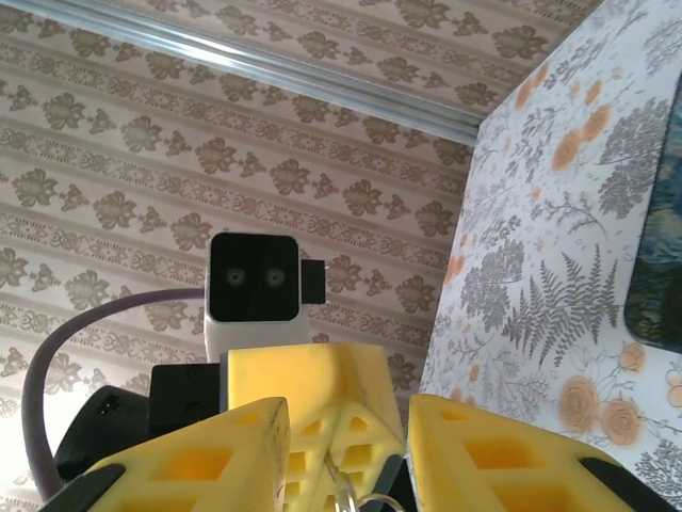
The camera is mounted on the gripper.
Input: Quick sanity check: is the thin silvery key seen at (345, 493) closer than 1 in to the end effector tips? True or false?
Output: False.
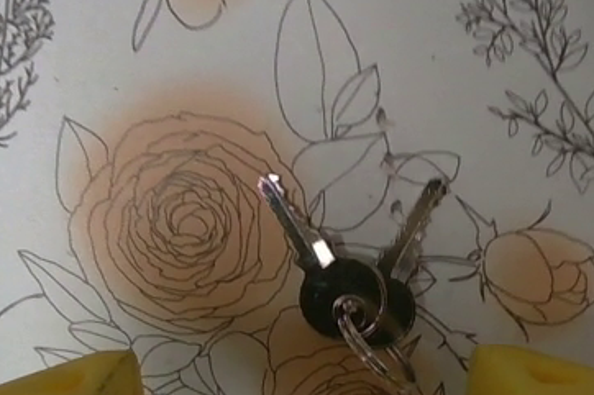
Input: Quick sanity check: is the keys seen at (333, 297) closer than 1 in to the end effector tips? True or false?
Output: True.
